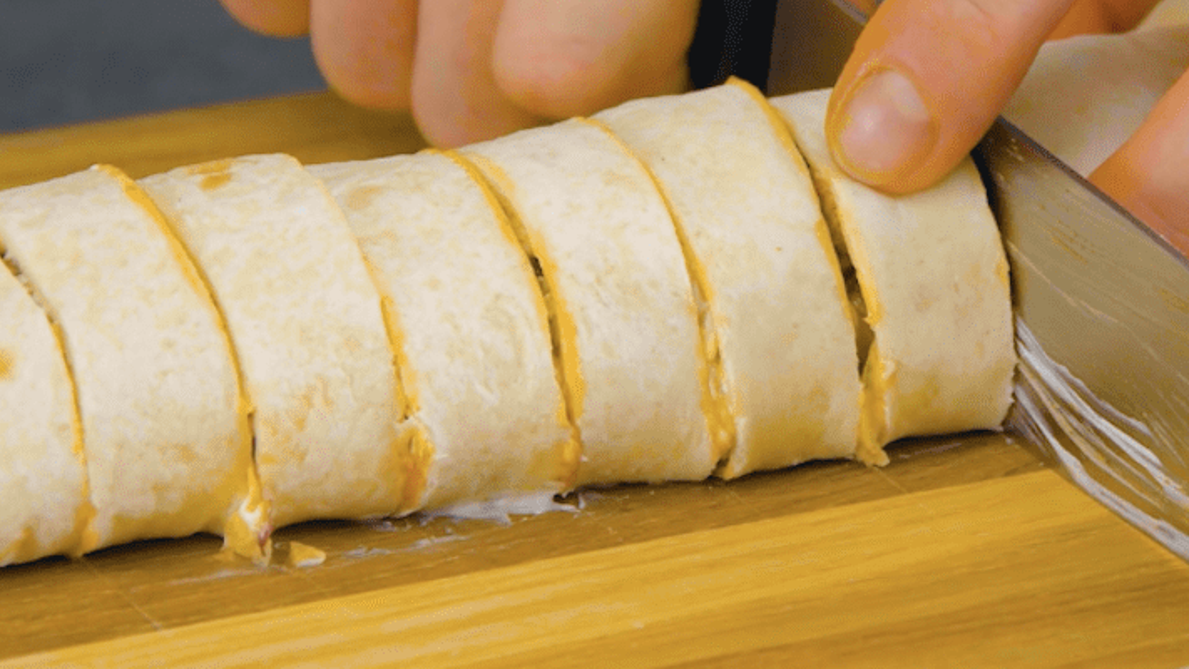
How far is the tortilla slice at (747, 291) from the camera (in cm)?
59.3
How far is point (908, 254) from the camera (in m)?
0.596
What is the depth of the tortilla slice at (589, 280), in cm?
58.8
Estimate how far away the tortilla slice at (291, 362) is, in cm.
57.6
